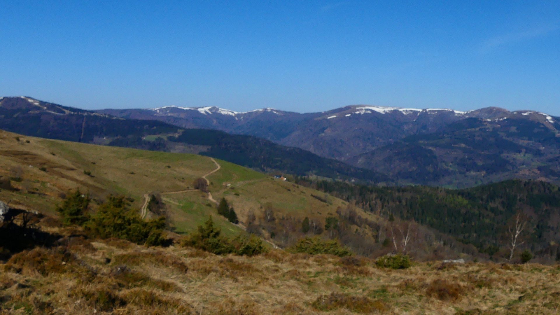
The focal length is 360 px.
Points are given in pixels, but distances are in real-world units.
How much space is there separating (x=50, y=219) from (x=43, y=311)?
21.0 meters

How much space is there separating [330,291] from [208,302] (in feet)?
26.5

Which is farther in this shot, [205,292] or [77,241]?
[77,241]

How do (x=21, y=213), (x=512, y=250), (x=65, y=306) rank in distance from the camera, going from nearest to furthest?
(x=65, y=306)
(x=21, y=213)
(x=512, y=250)

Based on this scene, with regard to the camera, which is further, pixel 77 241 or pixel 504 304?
pixel 77 241

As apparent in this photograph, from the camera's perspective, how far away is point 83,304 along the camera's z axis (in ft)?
37.5

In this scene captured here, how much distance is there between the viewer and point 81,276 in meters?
14.5

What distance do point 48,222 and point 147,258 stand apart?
39.0 feet

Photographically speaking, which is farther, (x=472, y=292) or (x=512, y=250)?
(x=512, y=250)

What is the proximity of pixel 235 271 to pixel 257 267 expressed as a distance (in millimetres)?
2993

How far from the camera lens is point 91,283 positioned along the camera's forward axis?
13859 mm

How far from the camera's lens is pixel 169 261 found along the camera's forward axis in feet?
70.4

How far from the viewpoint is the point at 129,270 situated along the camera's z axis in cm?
1725

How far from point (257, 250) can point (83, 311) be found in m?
19.9

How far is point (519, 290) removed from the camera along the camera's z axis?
64.0ft

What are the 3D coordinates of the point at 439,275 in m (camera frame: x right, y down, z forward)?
(10.83, 8.03, 24.34)

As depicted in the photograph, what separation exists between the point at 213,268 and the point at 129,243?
28.7ft

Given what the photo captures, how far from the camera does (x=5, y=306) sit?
10.8 meters

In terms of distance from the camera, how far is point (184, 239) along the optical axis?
30.6m

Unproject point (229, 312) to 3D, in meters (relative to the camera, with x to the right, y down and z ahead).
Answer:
(-1.87, 5.78, 13.34)

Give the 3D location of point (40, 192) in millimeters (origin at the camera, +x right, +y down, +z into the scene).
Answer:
(-32285, 4775, 48188)

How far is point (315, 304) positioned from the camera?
1623cm

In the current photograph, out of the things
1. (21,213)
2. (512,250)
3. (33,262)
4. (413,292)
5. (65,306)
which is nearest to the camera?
(65,306)
